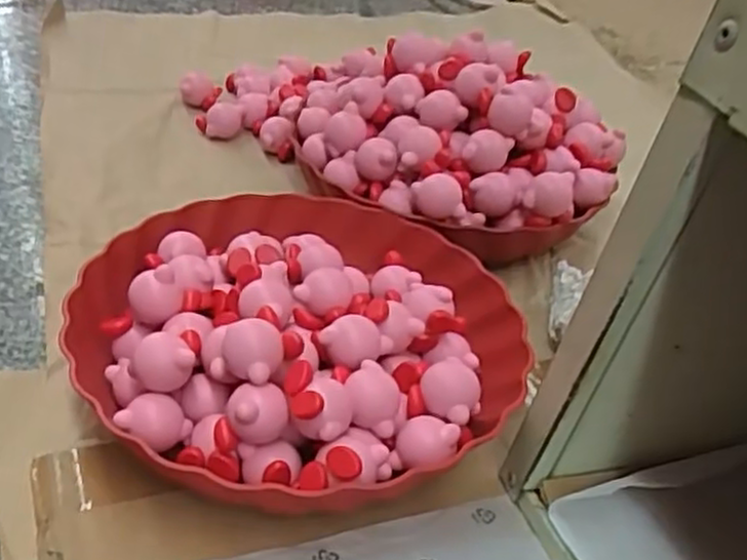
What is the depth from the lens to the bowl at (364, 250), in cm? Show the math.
Edges: (61, 354), (531, 354)
True span across the view ≈ 25.9 cm
Apparent span = 531 - 61 = 470 px
Focal length ≈ 750 px
Distance = focal length * true span / apparent span = 750 * 25.9 / 470 = 41.3 cm
